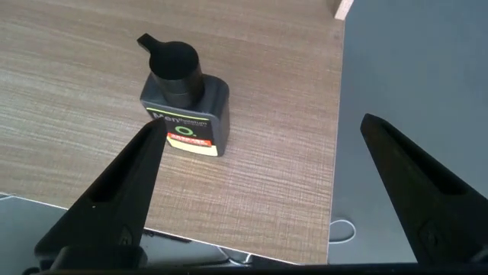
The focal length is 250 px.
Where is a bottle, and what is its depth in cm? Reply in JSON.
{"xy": [185, 95], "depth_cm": 17.0}
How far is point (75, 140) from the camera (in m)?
0.278
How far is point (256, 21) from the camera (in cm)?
33.9
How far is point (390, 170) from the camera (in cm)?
9.6
